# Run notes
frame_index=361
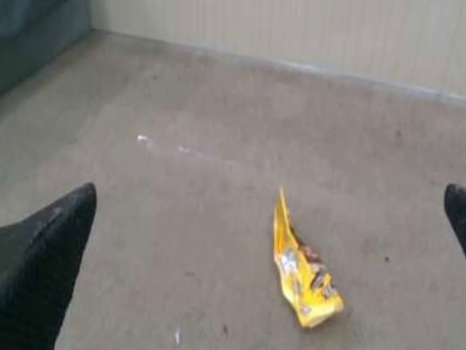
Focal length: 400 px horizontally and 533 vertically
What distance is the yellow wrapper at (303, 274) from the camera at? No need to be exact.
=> That's 60 cm.
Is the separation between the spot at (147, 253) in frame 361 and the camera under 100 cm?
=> Yep
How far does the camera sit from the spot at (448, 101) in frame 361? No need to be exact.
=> Close to 106 cm.
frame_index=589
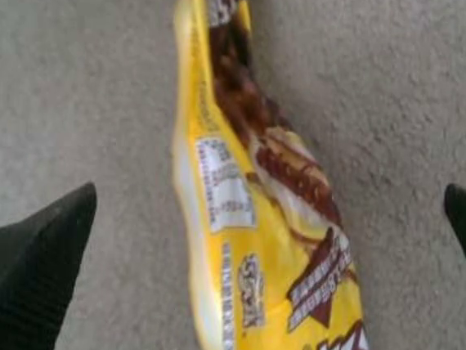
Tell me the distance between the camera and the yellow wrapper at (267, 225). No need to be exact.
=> About 16 cm.
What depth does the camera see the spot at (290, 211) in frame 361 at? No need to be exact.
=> The camera is 74 cm from the spot at (290, 211) in frame 361.
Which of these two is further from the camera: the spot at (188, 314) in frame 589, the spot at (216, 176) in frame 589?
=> The more distant is the spot at (188, 314) in frame 589.
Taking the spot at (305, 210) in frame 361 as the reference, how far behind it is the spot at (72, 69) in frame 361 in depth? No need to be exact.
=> That's about 39 cm.
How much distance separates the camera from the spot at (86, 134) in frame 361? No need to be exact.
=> It's about 90 cm away.
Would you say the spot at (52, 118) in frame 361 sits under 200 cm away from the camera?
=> Yep
